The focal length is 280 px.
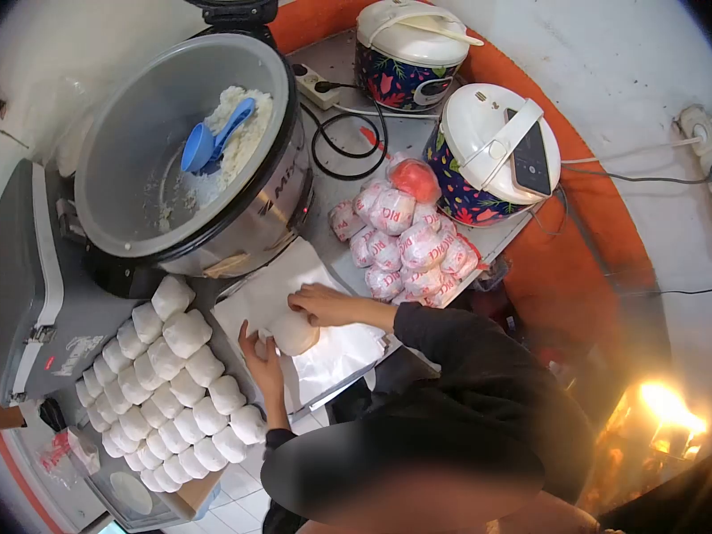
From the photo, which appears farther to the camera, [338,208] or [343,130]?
[343,130]

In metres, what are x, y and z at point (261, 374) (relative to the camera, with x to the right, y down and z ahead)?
(-0.174, 0.199, 0.458)

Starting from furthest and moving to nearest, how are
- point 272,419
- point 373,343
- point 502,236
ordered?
point 502,236, point 373,343, point 272,419

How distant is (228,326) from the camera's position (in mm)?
523

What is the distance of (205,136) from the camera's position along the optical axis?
0.399 meters

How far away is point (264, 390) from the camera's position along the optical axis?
17.74 inches

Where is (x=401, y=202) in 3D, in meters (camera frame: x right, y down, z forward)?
(0.075, -0.106, 0.440)

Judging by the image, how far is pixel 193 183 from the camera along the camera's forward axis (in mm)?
455

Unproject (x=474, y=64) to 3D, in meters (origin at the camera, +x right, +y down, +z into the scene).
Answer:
(0.347, -0.578, 0.575)

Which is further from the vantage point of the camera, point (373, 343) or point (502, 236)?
point (502, 236)

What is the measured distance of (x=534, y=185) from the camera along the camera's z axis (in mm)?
354

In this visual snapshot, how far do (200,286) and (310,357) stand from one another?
29.1cm

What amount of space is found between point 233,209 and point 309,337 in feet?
1.058

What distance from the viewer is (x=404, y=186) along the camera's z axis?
476 mm

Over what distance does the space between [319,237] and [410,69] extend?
412mm

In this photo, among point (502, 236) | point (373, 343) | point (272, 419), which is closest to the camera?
point (272, 419)

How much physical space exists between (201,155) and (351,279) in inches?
15.15

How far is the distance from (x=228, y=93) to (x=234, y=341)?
0.488 meters

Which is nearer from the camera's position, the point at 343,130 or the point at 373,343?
the point at 373,343

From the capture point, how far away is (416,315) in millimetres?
428

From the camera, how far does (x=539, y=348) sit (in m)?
1.195

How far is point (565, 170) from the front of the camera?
568 millimetres

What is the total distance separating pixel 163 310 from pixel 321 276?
0.341 m
